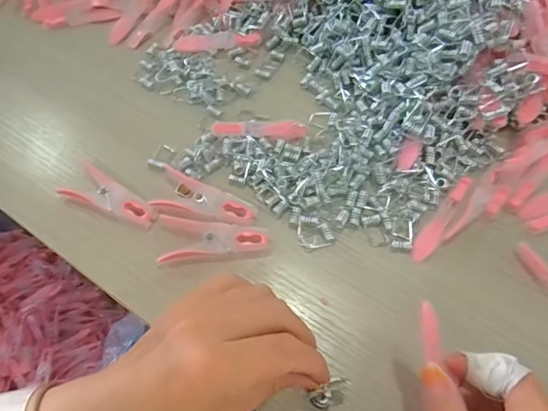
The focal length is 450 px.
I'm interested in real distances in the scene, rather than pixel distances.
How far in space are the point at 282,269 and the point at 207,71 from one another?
196mm

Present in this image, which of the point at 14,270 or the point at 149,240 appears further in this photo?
the point at 14,270

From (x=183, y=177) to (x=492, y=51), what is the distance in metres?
0.261

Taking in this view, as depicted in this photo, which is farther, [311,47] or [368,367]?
[311,47]

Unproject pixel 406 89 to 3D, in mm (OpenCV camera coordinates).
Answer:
(103, -91, 364)

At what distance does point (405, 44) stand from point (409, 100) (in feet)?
0.173

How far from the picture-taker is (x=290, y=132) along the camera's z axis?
0.369 metres

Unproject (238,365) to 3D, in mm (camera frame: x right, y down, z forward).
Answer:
(-17, 77, 217)

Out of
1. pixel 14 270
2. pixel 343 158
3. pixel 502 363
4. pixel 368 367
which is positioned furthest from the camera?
pixel 14 270

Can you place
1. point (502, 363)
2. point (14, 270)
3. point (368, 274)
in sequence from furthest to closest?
point (14, 270) > point (368, 274) > point (502, 363)

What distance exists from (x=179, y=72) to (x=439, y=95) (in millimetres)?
217

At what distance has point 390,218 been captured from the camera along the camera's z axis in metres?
0.334

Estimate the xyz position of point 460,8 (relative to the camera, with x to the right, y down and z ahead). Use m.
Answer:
(0.147, -0.156, 0.373)

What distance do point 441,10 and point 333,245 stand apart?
0.211 meters

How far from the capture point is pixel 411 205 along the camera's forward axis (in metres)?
0.338

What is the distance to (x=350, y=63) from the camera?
396 mm

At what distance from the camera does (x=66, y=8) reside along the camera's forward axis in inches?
17.23

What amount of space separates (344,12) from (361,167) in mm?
148

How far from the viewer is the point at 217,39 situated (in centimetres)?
41.5

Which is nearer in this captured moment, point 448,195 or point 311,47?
point 448,195

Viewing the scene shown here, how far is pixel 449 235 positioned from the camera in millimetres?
330

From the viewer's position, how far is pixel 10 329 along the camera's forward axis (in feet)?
2.495

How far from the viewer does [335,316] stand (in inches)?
12.10
